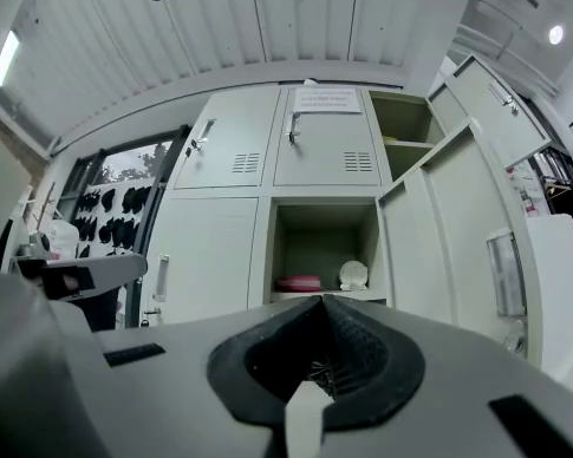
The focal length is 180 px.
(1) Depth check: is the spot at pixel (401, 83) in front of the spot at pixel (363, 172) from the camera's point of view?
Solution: Nope.
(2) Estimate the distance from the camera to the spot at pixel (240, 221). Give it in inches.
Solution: 16.0
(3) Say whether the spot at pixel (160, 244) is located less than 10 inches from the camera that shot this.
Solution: Nope.
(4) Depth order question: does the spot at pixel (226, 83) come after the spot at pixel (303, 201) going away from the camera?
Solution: Yep.
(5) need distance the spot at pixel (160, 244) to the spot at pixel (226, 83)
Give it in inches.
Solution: 64.1
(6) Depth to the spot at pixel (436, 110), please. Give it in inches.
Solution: 16.5
